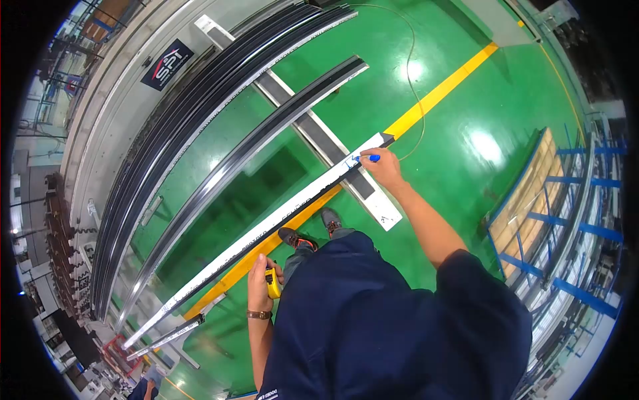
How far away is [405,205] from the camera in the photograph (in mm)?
468

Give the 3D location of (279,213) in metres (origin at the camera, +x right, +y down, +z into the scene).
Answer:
(-0.148, 0.038, 0.662)

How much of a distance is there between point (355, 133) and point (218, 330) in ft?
7.972

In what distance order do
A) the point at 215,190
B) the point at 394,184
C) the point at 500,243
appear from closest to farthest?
1. the point at 394,184
2. the point at 215,190
3. the point at 500,243

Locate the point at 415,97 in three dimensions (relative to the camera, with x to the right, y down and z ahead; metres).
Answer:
(0.762, -0.877, 1.445)

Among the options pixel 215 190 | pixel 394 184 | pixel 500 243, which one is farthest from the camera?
pixel 500 243

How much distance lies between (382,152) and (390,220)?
311mm

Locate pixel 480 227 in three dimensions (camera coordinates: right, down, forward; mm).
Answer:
(1437, 237, 1482)

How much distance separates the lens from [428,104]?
149.1cm

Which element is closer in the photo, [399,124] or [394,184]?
[394,184]

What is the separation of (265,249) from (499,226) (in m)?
2.225

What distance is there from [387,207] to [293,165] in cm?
92.5

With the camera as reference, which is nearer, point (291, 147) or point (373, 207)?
point (373, 207)

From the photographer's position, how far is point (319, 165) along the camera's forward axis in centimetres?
148.5

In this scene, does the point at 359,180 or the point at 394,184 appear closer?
the point at 394,184

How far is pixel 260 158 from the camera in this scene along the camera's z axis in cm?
144.6

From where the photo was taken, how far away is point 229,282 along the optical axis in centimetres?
157.9

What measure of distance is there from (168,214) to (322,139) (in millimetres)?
1858

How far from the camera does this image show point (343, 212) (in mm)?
1542

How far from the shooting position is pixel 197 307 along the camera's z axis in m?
1.722

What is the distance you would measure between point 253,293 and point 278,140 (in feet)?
4.000

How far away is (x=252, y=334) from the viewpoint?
370 millimetres

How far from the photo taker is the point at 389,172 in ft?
1.614
